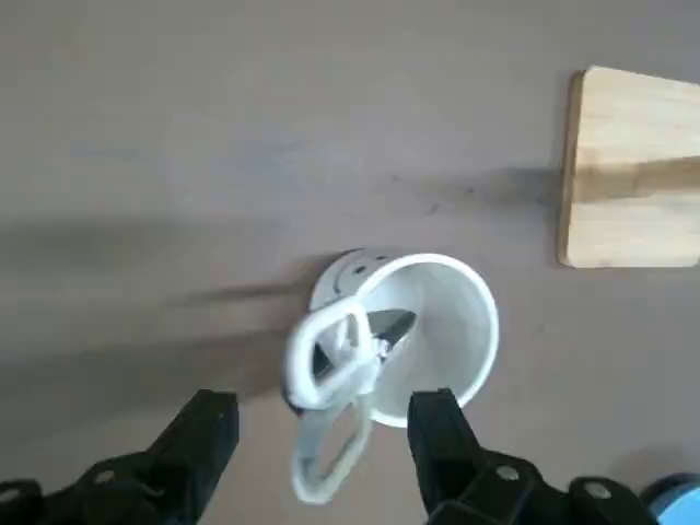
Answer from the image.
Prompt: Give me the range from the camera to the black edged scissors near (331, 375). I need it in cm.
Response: 17.9cm, roughly.

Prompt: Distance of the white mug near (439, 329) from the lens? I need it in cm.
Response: I'd estimate 27.0cm.

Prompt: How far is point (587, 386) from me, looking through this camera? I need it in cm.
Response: That's 38.1cm.

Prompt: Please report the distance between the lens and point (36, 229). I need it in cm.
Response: About 23.5cm from the camera.

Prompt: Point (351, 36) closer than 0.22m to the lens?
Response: no

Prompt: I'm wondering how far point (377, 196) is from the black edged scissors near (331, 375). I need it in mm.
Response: I get 153mm.

